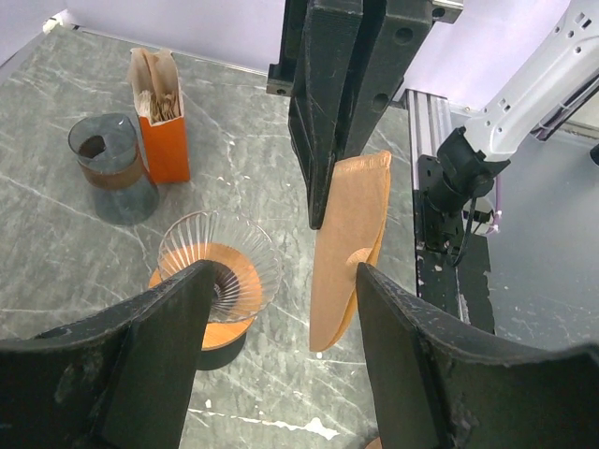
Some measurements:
From the viewpoint, the surface at column 495, row 116 is farther than the surface at column 311, row 93 by approximately 28 centimeters.
Measured from the camera, the surface at column 462, row 176 is 51 centimeters away.
The surface at column 241, row 376 sits 43 centimeters from the camera.
The surface at column 474, row 254 sits 58 centimeters from the camera.
The distance separating the surface at column 495, row 116 and the surface at column 343, row 352 is roughly 35 centimeters.
